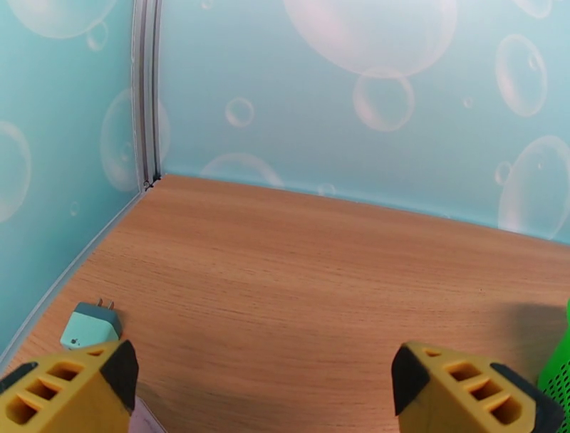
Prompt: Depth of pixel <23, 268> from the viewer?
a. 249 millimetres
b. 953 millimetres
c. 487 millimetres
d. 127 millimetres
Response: a

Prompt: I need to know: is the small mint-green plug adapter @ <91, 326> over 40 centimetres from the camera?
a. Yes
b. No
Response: b

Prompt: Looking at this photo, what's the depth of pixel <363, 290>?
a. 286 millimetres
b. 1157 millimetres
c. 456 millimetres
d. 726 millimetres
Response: a

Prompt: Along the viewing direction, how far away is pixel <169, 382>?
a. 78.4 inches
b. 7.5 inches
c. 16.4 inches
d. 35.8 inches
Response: b

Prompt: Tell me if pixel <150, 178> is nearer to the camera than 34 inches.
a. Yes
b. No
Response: a

